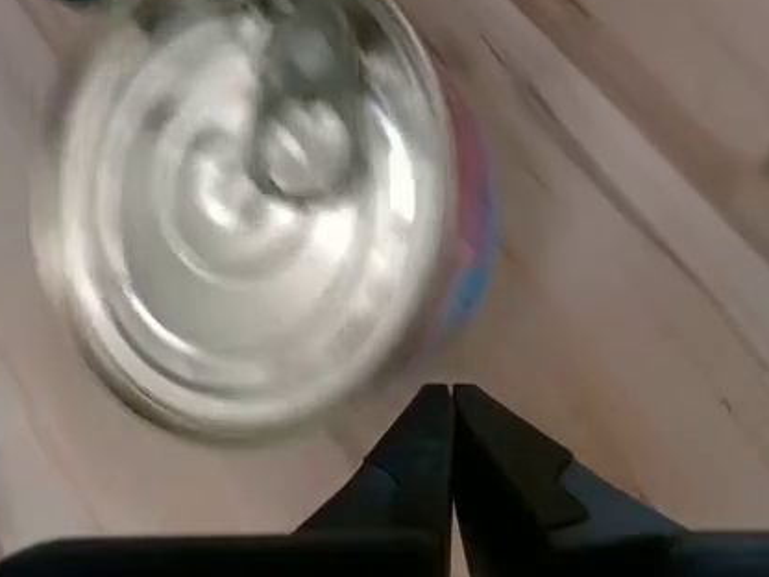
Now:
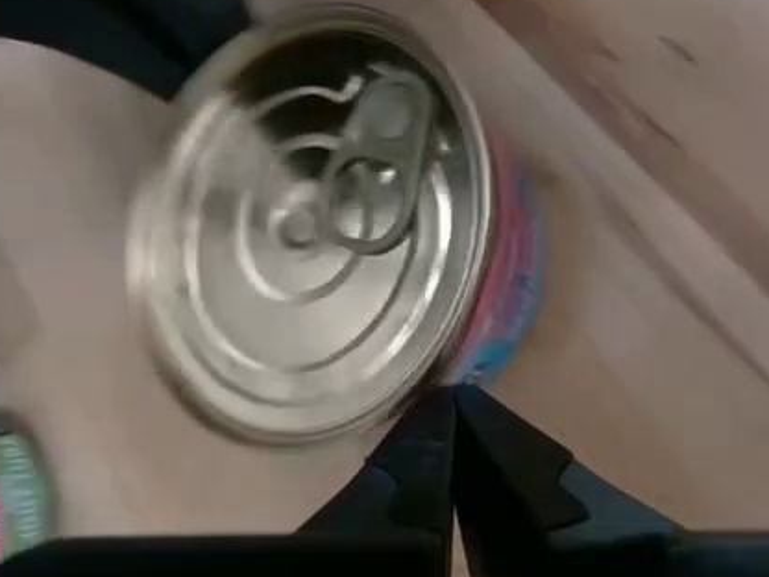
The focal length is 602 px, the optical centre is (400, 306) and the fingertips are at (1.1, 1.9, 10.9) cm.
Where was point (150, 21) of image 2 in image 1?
out of view
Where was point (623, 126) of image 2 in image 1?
[535, 0]
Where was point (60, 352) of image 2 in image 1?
out of view
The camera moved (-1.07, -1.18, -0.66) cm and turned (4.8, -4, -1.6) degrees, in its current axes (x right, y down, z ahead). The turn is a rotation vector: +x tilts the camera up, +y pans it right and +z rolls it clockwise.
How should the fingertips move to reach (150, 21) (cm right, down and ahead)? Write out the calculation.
In image 1: out of view, so can't triangulate
Depth ≈ 13.8 cm
Right of the camera = (x − centre x) × depth ÷ focal length = (150 − 400) × 13.8 ÷ 602 = -5.7 cm
Down from the camera = (y − centre y) × depth ÷ focal length = (21 − 306) × 13.8 ÷ 602 = -6.5 cm
From the fingertips = (right, down, depth) − fingertips = (-5.7, -6.5, 13.8) − (1.1, 1.9, 10.9) = (-6.8, -8.4, 2.9) cm
Would closing now pinch that exact spot? no
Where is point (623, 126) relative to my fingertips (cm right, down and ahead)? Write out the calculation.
In image 1: (535, 0)
Lens distortion: small
Without the rotation = (535, 0) rotated by (-4.8, 4, 1.6) degrees = (582, 60)
Parallax in y = 60 − 126 = -66 px
Pixels from centre = 60 − 306 = -246 px
Depth = (focal length × move down − pixels from centre × move ahead) ÷ parallax = (602 × (-1.18) − (-246) × (-0.66)) ÷ (-66) = (-710.36 − 162.36) ÷ (-66) = -872.72 ÷ (-66) = 13.2 cm
Right of the camera = (x − centre x) × depth ÷ focal length = (623 − 400) × 13.2 ÷ 602 = 4.9 cm
Down from the camera = (y − centre y) × depth ÷ focal length = (126 − 306) × 13.2 ÷ 602 = -3.9 cm
From the fingertips = (right, down, depth) − fingertips = (4.9, -3.9, 13.2) − (1.1, 1.9, 10.9) = (3.8, -5.8, 2.3) cm
Would closing now pinch that exact spot? no
